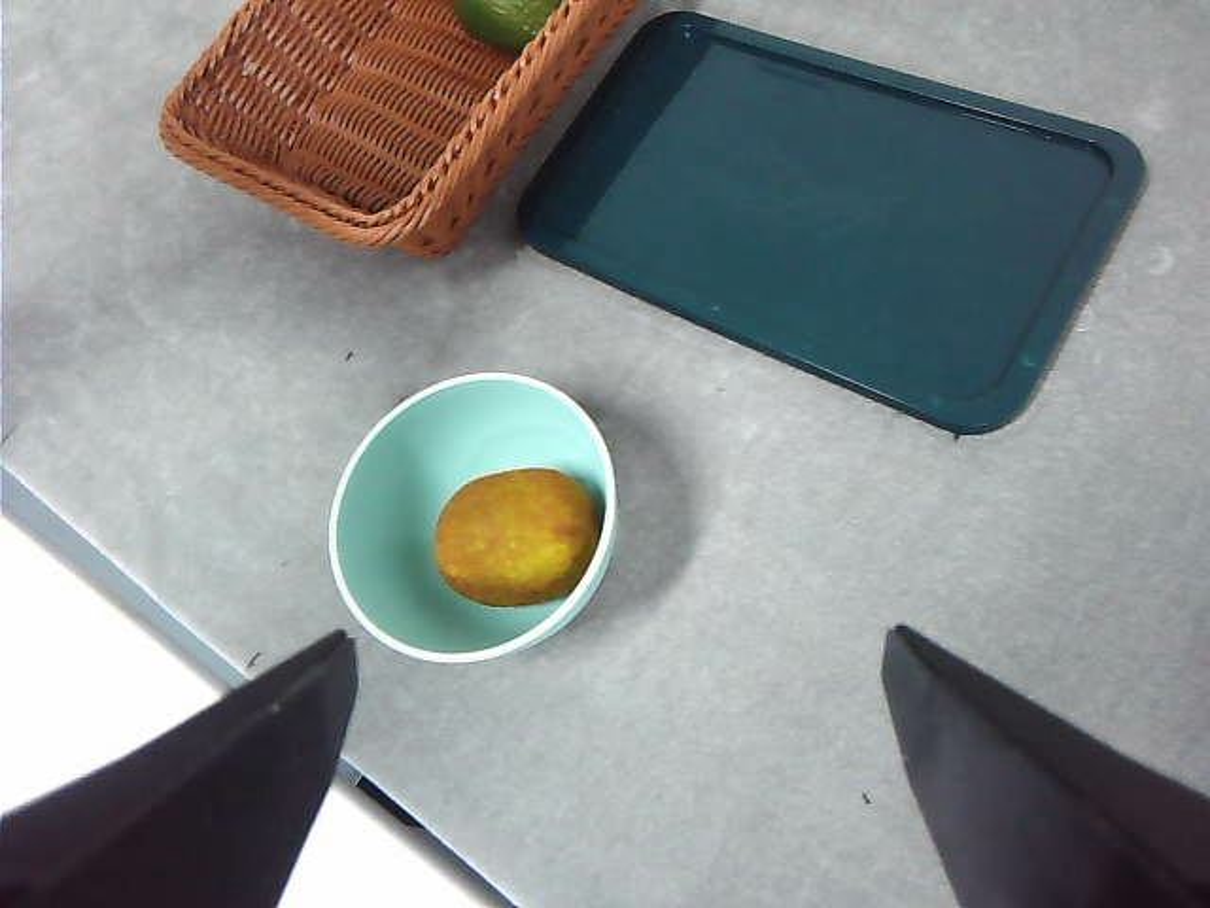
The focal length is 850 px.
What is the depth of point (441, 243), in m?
0.45
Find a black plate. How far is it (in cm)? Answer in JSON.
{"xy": [832, 210], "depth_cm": 41.2}
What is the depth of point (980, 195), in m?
0.40
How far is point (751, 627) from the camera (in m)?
0.35
